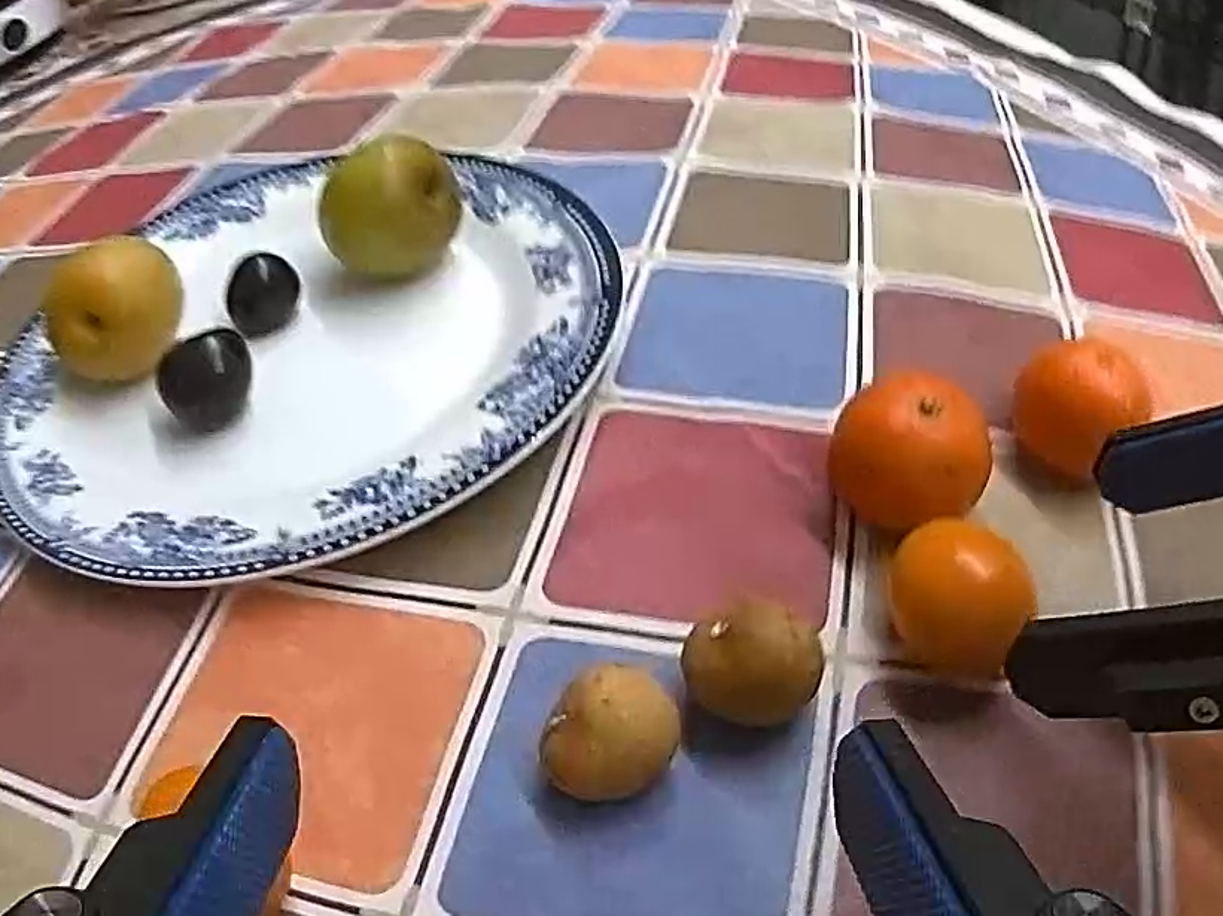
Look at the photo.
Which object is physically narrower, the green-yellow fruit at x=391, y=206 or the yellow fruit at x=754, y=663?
the yellow fruit
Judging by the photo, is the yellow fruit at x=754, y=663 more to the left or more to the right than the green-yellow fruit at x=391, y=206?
right
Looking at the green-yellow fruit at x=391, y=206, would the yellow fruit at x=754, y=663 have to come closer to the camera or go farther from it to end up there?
farther
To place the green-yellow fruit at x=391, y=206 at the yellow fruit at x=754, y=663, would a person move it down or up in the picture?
down
